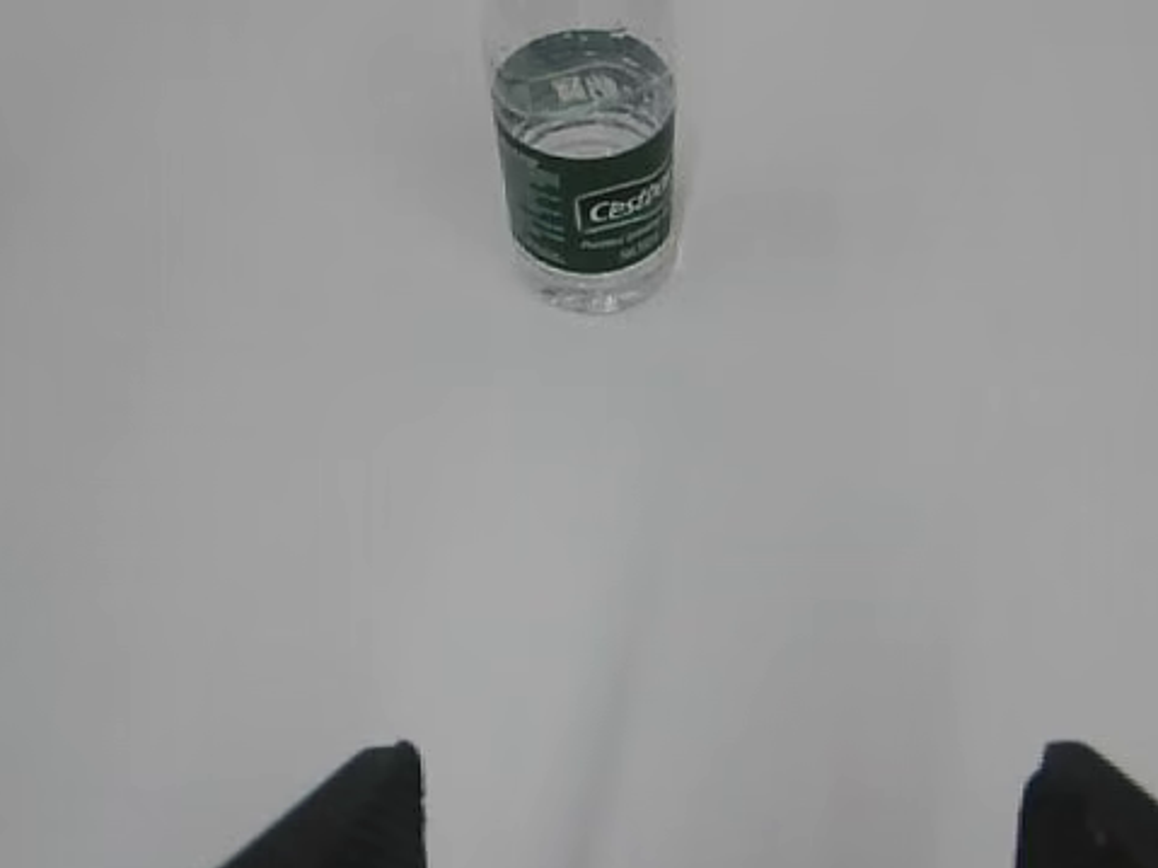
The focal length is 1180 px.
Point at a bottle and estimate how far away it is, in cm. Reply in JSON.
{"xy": [583, 177], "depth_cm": 38.6}
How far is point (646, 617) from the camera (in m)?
0.386
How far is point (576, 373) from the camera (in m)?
0.434
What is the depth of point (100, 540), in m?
0.388
